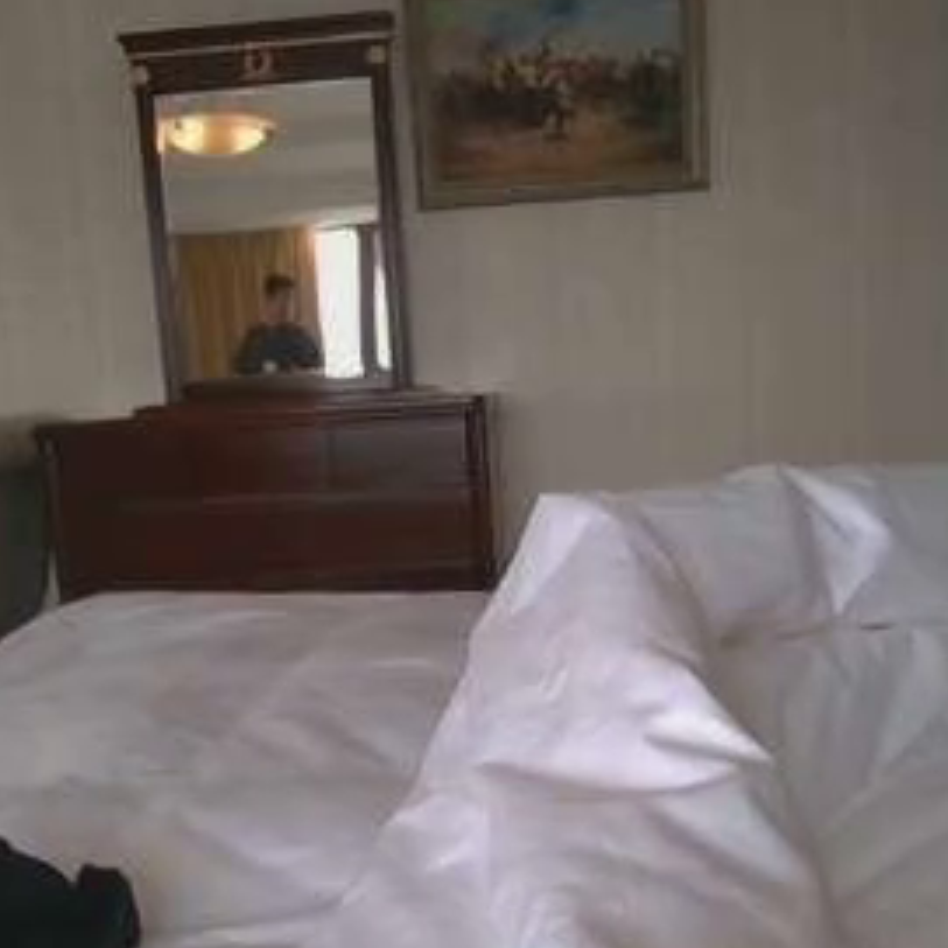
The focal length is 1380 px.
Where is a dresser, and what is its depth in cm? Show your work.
Position in the image: (316, 491)
Endpoints: (51, 498), (492, 489)
Size in the image = sqrt((492 - 51)^2 + (498 - 489)^2) = 441 px
Actual size: about 113.5 cm
Depth = focal length * actual size / size in the image = 1380 * 113.5 / 441 = 355.2 cm
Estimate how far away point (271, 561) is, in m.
3.539
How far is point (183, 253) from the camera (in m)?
3.819
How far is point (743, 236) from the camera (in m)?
3.757
